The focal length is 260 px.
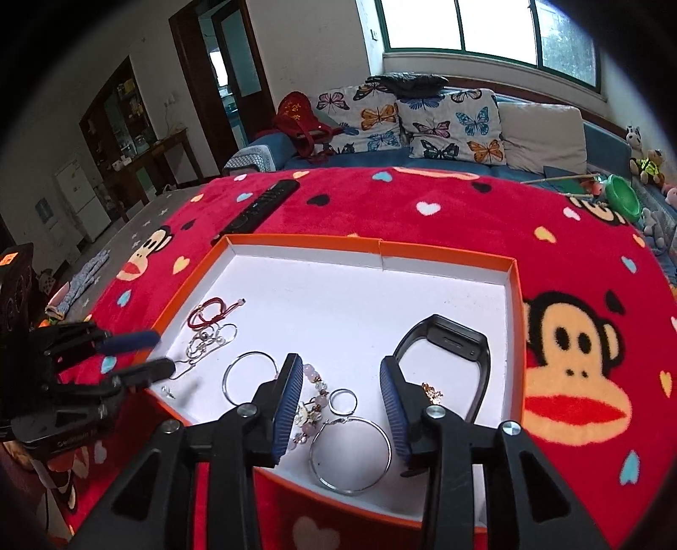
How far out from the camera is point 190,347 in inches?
8.44

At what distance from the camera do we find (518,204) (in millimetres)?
273

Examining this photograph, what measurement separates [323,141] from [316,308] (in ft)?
4.744

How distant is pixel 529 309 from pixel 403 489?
168 millimetres

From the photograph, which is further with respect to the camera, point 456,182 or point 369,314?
point 456,182

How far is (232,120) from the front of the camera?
2.279 metres

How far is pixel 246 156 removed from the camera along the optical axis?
3.741ft

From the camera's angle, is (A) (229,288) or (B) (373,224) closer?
(A) (229,288)

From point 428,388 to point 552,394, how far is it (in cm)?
9.7

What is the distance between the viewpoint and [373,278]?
226 mm

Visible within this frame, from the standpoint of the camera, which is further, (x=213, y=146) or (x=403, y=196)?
(x=213, y=146)

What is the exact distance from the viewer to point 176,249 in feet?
1.118

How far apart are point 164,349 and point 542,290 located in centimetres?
36.8

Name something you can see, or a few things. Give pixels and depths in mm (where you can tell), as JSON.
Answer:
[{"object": "black remote", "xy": [262, 207], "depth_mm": 330}, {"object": "small silver ring", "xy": [343, 400]}, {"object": "black watch band", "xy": [450, 346]}, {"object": "pink bead bracelet", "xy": [316, 401]}, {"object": "red cartoon-print blanket", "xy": [465, 203], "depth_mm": 287}, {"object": "large silver hoop", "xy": [350, 455]}]

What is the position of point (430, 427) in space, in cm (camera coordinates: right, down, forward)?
(2.9, 4.3, 7.1)

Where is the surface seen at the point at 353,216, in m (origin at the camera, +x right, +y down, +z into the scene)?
(0.016, -0.090, 0.300)

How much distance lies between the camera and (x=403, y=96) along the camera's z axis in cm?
116.9

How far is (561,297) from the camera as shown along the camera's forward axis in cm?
17.4
